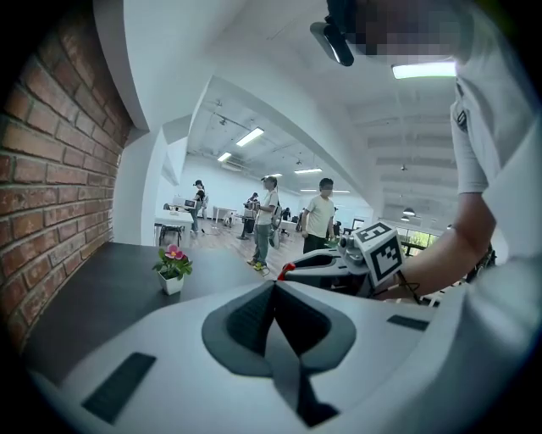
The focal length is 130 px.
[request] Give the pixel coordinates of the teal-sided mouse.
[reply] The camera can't see the teal-sided mouse from here.
